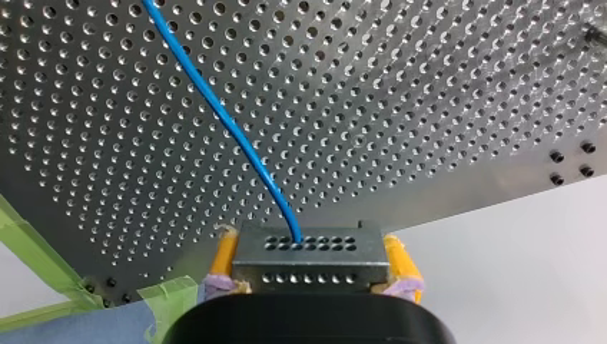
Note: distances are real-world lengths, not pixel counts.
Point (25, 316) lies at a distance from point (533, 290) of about 661 mm.
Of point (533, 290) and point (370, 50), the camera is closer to point (370, 50).
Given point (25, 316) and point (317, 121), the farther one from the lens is point (25, 316).
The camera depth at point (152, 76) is 357 mm.
